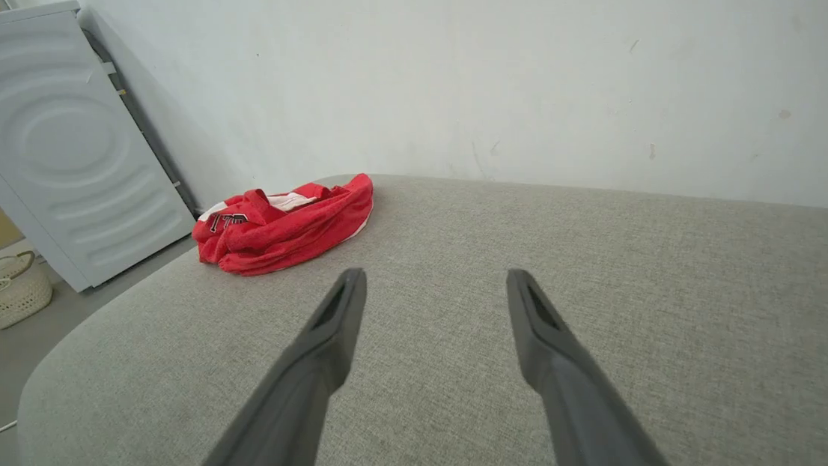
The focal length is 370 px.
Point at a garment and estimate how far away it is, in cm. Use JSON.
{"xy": [262, 232], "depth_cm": 34.0}
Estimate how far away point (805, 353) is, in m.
0.177
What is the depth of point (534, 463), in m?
0.163
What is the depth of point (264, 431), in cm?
6.0
